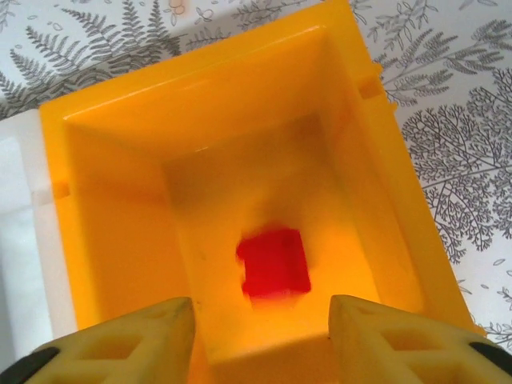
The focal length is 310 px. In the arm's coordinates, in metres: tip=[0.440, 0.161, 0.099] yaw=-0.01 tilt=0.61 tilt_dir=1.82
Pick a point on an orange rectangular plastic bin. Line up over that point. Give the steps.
Orange rectangular plastic bin: pixel (264, 127)
Going straight down, the gripper lands at: (281, 284)
Error right in the picture ≈ -0.009 m
Error up in the picture ≈ 0.083 m
Picture right, in the arm's axes = (cos(yaw), sin(yaw)) = (cos(-0.01), sin(-0.01)) = (1.000, -0.010)
Picture up, in the arm's axes = (-sin(yaw), cos(yaw)) = (0.010, 1.000)
Move = error right × picture right + error up × picture up = -0.009 × (1.000, -0.010) + 0.083 × (0.010, 1.000) = (-0.008, 0.083) m
Goal = tip + move = (0.440, 0.161) + (-0.008, 0.083) = (0.432, 0.244) m
Length of the move = √((-0.008)² + 0.083²) = 0.083 m
Lined up already (within 0.02 m)? 0.083 ≥ 0.02, so no
